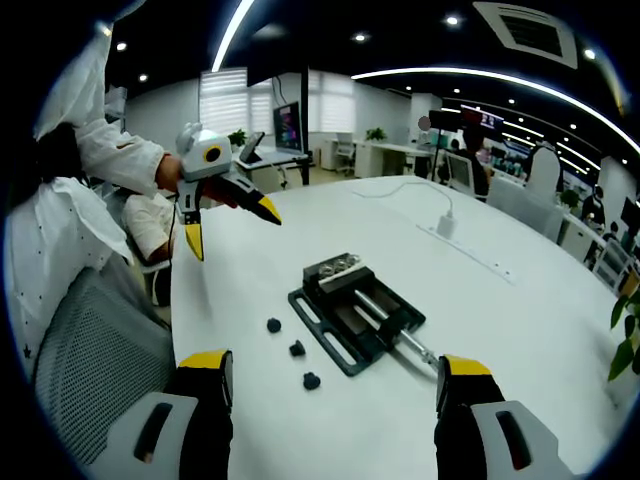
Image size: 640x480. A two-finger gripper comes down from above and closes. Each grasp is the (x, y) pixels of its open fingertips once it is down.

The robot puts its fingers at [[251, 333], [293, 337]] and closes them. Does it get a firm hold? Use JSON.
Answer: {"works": false, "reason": "misses"}

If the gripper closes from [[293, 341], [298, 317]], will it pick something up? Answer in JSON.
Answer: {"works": false, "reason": "misses"}

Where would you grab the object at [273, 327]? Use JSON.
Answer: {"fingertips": [[271, 337], [278, 316]]}

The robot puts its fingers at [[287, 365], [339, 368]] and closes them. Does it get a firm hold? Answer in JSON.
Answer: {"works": false, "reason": "misses"}

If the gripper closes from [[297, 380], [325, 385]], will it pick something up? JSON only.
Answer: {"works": true}

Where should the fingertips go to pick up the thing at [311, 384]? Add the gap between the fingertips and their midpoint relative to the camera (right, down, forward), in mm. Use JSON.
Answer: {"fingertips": [[293, 384], [330, 381]], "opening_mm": 38, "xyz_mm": [-18, 133, 192]}

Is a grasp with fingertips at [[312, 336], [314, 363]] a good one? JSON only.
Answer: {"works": false, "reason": "misses"}

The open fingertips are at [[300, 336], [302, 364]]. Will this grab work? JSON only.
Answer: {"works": true}

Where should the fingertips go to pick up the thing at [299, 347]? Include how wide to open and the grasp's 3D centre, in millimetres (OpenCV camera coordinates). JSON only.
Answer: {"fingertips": [[292, 339], [303, 363]], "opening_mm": 35, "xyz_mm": [-37, 110, 225]}

